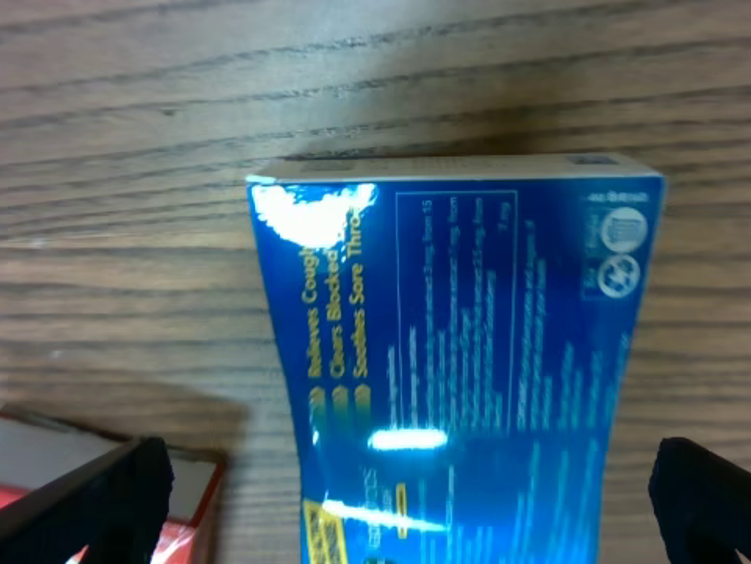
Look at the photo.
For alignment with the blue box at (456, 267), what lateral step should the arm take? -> right 1.0 cm
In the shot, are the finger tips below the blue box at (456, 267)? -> yes
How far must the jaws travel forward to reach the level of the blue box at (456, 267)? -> ~2.2 cm
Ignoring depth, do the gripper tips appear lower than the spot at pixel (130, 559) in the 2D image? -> no
